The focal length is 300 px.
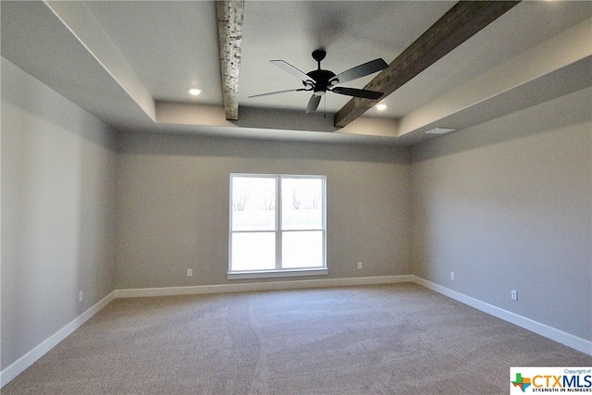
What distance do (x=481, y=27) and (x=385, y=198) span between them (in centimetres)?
381

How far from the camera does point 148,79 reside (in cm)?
347

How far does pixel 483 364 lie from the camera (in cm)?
267

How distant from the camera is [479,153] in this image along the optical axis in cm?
420

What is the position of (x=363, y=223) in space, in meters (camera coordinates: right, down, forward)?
(1.26, 0.49, 5.56)

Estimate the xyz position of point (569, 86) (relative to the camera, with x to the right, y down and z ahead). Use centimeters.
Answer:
(264, -107, 286)

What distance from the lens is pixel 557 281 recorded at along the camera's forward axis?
319cm

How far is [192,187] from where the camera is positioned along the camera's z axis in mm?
4934

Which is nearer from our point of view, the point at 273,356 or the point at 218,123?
the point at 273,356

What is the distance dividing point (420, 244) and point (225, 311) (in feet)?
11.9

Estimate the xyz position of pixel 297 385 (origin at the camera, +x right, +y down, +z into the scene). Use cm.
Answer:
(1, 150, 237)

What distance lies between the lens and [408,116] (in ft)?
15.4

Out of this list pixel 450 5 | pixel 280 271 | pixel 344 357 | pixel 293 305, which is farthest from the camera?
pixel 280 271

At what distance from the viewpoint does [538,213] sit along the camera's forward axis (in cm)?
338

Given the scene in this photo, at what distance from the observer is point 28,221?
8.73 feet

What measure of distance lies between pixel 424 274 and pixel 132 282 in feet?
16.2

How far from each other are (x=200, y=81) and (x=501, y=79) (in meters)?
3.28

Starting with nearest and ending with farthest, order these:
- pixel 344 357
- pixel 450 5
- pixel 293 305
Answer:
pixel 450 5
pixel 344 357
pixel 293 305

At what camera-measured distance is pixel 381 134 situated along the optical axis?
495 cm

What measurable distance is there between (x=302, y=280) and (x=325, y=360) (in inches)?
100

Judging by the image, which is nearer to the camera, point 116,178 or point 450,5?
point 450,5

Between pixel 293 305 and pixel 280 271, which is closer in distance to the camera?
pixel 293 305

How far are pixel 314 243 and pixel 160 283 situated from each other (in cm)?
266
